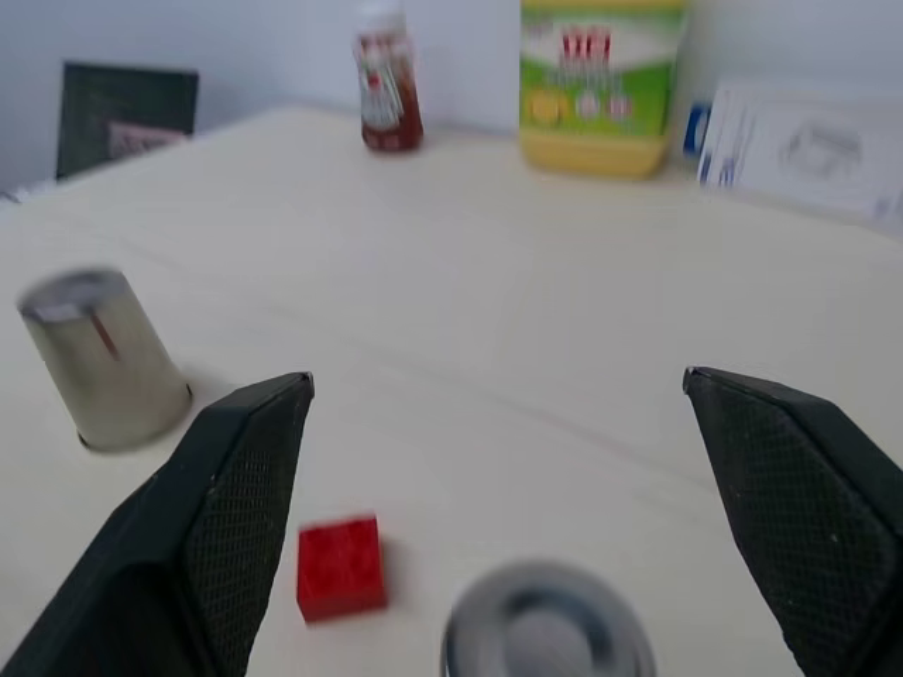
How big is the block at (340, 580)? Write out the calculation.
Physical size ≈ 3.3 cm
Endpoints: (330, 524), (346, 614)
Apparent size = sqrt((346 - 330)^2 + (614 - 524)^2) = 91 px
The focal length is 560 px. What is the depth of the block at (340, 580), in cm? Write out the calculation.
Distance = focal length * physical size / apparent size = 560 * 3.3 / 91 = 20.3 cm
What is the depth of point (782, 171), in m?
0.463
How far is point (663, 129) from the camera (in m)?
0.493
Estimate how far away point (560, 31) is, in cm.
47.8
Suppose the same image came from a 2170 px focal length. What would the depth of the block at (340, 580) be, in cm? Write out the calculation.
Distance = focal length * physical size / apparent size = 2170 * 3.3 / 91 = 78.7 cm
